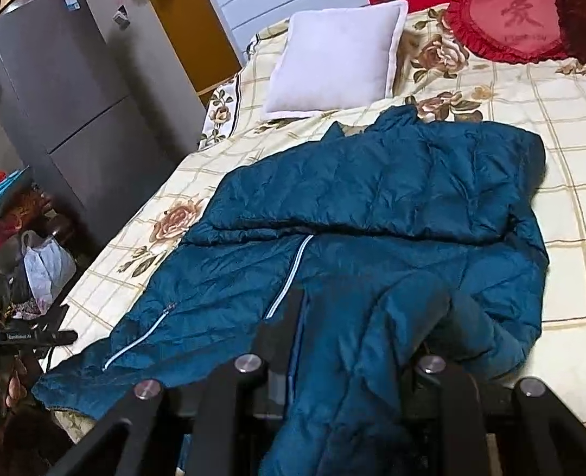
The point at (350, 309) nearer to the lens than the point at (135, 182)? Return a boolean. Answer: True
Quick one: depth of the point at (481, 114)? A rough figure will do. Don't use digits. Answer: Twenty inches.
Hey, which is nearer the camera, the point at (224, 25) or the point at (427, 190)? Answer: The point at (427, 190).
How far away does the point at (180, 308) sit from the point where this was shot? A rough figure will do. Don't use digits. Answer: Eighteen inches.
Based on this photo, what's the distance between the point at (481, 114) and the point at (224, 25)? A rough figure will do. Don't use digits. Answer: Forty-seven inches.
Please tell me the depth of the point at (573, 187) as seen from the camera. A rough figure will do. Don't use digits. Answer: Twelve inches.
